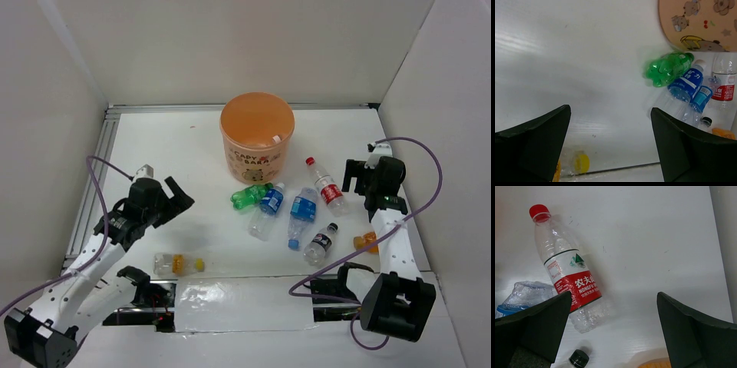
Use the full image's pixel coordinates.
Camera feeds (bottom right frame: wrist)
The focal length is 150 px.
gripper approach distance the red-labelled bottle at <568, 269> (cm)	7
required lateral move for the red-labelled bottle at <568, 269>	left
